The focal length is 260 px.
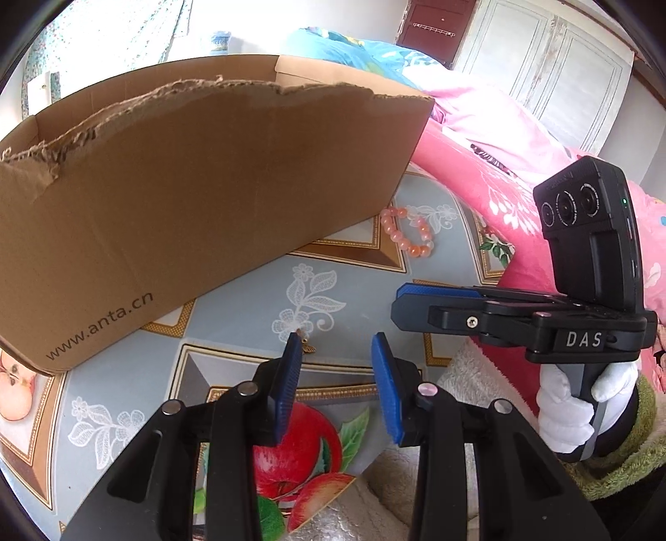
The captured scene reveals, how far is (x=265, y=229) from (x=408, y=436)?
119mm

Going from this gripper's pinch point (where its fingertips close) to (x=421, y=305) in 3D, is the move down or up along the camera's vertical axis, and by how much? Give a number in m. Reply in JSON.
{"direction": "up", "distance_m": 0.022}

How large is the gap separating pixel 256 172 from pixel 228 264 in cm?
5.5

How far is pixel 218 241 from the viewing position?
0.116m

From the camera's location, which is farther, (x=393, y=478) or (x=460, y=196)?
(x=460, y=196)

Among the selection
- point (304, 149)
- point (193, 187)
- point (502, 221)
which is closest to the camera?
point (193, 187)

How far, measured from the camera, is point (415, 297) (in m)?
0.122

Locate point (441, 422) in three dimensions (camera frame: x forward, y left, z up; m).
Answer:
(0.061, -0.031, -0.041)

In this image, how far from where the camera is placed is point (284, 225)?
0.145 meters

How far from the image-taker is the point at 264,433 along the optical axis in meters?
0.065

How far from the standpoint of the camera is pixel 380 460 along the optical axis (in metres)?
0.105

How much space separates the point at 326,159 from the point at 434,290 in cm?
9.9

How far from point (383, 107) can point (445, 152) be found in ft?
0.915

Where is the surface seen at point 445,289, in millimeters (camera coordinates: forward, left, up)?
(148, -69, -5)

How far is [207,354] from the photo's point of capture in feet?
0.383

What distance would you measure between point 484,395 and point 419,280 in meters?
0.103

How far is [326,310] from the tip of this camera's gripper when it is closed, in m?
0.027

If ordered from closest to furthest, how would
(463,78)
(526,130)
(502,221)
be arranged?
(502,221) → (526,130) → (463,78)

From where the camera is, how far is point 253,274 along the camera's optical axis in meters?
0.155

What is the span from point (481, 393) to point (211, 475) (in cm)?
17.7

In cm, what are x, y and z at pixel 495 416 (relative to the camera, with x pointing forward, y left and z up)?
(6.0, -5.1, -4.3)

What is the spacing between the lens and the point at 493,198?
288mm

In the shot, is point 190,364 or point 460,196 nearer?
point 190,364

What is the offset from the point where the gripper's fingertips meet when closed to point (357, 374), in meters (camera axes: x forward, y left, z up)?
(0.000, -0.013, -0.016)

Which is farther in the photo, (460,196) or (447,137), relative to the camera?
(447,137)

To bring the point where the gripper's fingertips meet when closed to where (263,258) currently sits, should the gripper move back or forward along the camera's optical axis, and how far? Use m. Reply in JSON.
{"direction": "forward", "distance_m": 0.023}

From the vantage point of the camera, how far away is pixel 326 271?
17.0 centimetres
